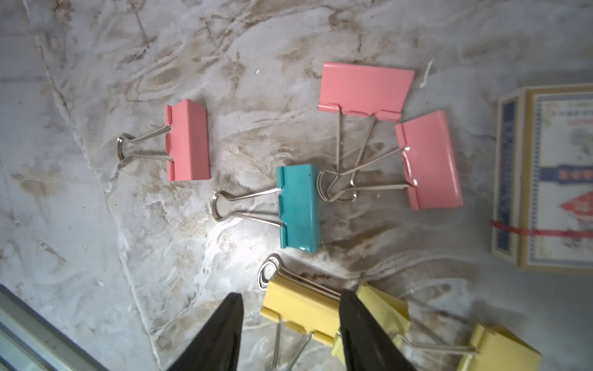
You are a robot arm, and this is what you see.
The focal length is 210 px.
length the pink clip at pixel x=423, y=134 please
Report lengths in mm.
around 50 millimeters
Find the depth of the teal binder clip at pixel x=297, y=197. Report lengths in mm.
around 131 millimeters
Estimate how far from the lens the pink clip at pixel x=423, y=134 is. Report lengths in mm.
around 120 millimeters
